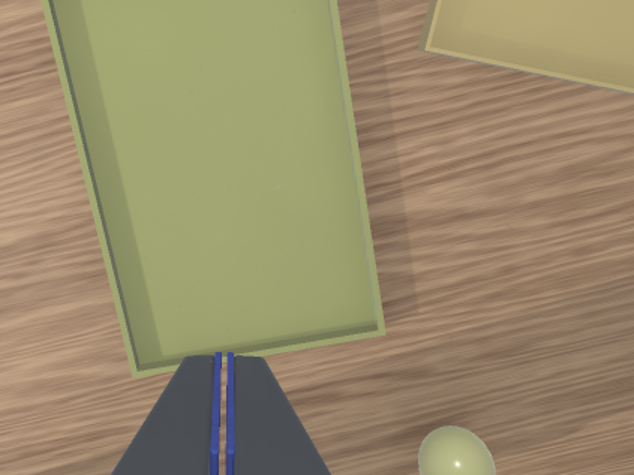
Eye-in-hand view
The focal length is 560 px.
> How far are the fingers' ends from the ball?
25.6 cm
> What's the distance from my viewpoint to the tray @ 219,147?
29.4 cm
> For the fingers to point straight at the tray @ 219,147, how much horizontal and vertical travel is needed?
0.5 cm to the left, 0.7 cm up
